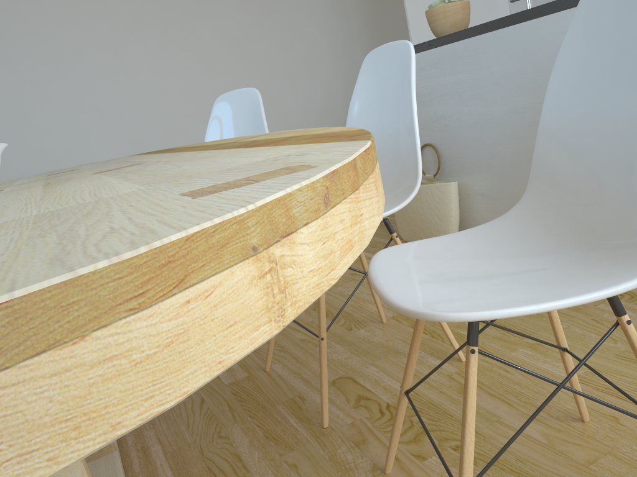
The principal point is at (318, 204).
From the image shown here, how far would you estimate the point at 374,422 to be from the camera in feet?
4.36

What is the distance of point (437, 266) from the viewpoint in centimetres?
96

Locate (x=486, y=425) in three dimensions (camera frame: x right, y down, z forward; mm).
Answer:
(377, 497, 1234)

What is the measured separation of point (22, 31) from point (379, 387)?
386cm

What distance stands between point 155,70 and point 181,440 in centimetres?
360

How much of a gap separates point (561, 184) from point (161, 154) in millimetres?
933

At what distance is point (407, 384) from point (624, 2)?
0.76 meters

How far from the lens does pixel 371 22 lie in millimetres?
5289

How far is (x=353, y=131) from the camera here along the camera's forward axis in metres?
0.70

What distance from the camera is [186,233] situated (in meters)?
0.24

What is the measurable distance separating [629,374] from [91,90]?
4.06m

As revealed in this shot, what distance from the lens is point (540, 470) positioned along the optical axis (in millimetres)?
1065

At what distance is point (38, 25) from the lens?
4066mm

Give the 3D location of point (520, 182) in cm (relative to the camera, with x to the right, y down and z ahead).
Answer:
(81, -9, 219)

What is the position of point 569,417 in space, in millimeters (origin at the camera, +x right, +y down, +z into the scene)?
(547, 467, 1201)

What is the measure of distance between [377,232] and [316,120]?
221cm

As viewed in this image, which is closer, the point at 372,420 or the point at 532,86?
the point at 372,420

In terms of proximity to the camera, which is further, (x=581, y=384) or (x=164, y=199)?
(x=581, y=384)

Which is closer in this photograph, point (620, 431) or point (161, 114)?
point (620, 431)

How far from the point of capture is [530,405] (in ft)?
4.17

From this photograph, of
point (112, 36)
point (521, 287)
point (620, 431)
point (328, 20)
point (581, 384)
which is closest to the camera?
point (521, 287)

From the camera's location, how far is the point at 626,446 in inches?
42.6

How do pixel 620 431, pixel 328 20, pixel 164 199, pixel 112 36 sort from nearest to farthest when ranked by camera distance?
pixel 164 199, pixel 620 431, pixel 112 36, pixel 328 20
